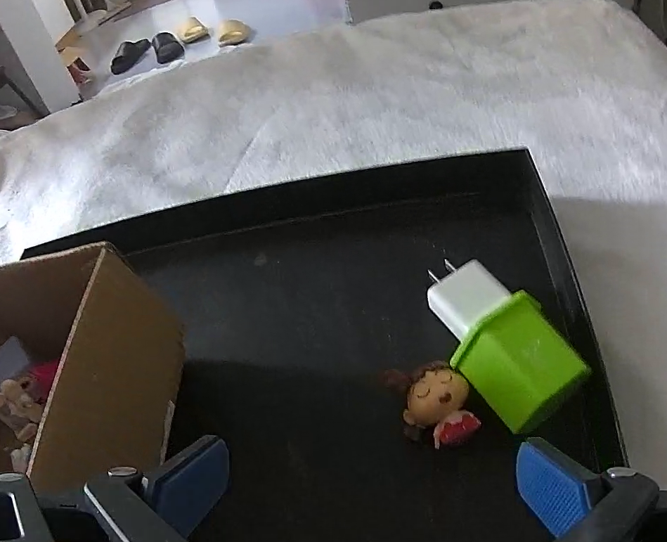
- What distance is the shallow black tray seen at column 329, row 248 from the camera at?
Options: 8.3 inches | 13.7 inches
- 13.7 inches
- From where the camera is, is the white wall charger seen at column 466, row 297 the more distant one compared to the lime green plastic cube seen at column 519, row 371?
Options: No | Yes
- Yes
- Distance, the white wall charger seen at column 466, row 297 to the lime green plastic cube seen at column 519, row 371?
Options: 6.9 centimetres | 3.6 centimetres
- 6.9 centimetres
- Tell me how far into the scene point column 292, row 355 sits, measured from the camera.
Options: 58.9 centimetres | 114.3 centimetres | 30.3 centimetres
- 30.3 centimetres
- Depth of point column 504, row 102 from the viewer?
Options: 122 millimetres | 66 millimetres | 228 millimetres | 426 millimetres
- 426 millimetres
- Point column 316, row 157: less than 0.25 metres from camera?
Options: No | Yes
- No
